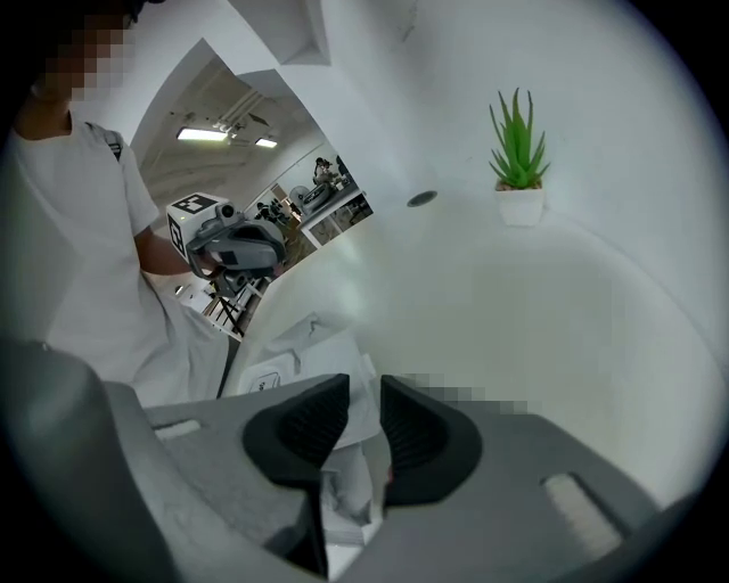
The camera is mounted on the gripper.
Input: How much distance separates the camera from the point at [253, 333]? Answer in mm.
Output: 360 mm
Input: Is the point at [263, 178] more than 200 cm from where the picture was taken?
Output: yes
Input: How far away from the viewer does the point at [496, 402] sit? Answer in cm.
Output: 8.0 cm
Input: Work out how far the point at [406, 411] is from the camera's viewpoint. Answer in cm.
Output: 7.7 cm
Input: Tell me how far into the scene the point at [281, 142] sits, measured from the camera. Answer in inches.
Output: 157.9 in
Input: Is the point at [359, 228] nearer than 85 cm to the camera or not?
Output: yes
